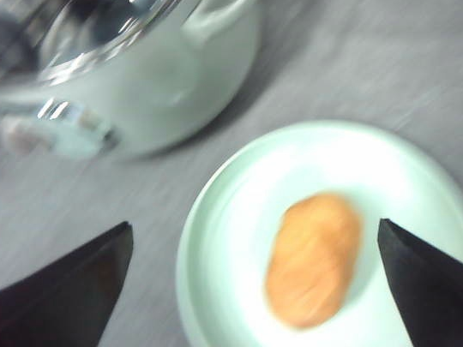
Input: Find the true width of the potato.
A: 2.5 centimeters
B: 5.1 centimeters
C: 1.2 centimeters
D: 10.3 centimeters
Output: B
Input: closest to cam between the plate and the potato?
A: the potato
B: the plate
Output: A
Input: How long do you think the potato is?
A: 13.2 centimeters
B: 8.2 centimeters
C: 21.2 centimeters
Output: B
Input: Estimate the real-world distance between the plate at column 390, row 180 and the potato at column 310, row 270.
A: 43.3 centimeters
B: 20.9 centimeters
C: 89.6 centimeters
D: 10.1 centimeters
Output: D
